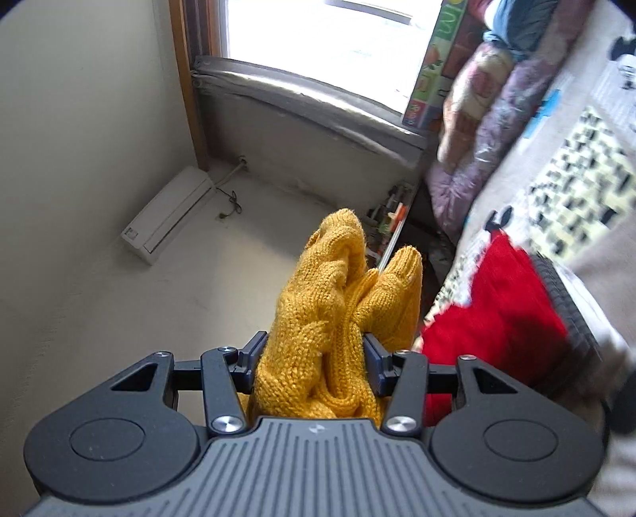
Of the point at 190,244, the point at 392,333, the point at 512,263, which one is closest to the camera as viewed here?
the point at 392,333

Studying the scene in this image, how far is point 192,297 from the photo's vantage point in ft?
6.053

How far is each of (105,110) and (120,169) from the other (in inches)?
18.62

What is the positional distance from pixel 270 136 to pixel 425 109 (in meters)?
1.089

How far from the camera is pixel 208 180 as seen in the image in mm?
2194

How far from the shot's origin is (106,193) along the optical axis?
1.639 meters

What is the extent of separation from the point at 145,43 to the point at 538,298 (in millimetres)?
2118

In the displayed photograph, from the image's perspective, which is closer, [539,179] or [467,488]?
[467,488]

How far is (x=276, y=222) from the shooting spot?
7.053 feet

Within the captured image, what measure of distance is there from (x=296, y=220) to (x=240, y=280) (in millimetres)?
615

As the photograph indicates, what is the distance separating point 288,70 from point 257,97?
253 millimetres

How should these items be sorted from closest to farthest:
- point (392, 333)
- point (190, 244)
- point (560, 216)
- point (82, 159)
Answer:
point (392, 333) → point (560, 216) → point (82, 159) → point (190, 244)

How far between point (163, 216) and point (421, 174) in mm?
1752

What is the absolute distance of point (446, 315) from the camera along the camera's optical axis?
36.1 cm

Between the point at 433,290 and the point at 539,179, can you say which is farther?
the point at 433,290

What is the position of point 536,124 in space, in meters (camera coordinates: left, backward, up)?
(-0.595, -0.558, 0.385)

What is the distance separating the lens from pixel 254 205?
221.5cm

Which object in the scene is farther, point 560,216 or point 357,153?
point 357,153

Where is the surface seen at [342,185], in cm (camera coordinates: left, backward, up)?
(-18.6, -195.9, 56.1)

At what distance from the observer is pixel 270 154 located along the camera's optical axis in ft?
6.729

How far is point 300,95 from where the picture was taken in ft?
4.602

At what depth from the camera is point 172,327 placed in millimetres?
1733

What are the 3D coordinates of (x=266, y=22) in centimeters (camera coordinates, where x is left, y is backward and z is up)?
(28.2, -127.5, 143.9)
